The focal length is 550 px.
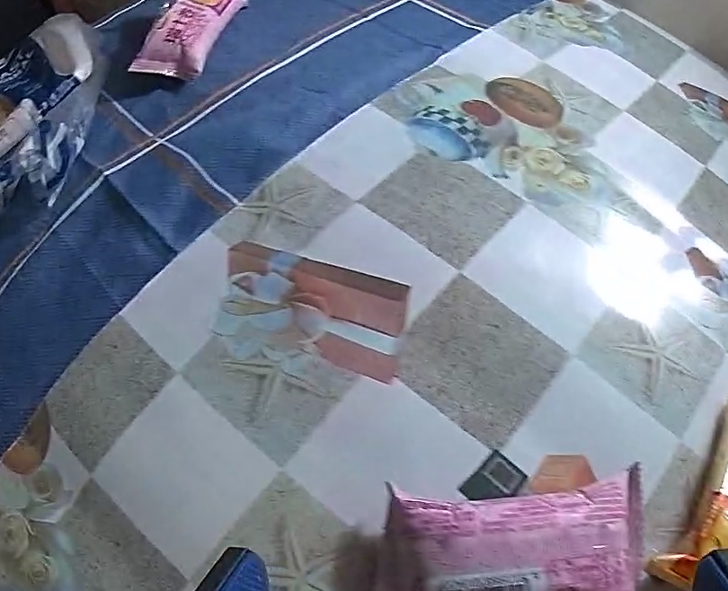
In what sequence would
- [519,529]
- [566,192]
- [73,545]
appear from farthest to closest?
[566,192], [73,545], [519,529]

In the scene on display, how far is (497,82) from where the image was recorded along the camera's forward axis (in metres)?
0.337

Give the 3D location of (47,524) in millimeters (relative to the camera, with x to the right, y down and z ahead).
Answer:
(-150, 92, 206)

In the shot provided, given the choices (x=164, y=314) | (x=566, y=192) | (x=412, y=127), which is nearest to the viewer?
(x=164, y=314)

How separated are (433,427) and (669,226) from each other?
0.181 metres

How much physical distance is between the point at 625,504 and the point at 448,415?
83mm

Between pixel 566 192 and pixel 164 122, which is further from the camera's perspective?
pixel 164 122

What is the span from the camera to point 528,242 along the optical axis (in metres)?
0.272

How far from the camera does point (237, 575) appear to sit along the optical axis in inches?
3.78

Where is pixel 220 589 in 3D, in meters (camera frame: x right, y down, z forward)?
(-0.029, 0.052, 0.089)

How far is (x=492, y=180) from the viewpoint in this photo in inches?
11.52

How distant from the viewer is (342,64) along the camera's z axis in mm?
346

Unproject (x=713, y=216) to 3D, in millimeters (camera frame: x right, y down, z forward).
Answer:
(205, -57, 285)

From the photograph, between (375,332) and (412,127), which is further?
(412,127)

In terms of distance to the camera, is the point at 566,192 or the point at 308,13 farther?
the point at 308,13

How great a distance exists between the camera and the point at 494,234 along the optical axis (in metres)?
0.274

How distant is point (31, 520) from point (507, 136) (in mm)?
321

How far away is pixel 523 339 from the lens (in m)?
0.244

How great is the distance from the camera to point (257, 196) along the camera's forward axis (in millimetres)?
289

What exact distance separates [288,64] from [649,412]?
12.00 inches

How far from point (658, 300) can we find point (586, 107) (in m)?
0.147

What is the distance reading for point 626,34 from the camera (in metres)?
0.378

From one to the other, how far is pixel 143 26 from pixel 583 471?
44.7cm
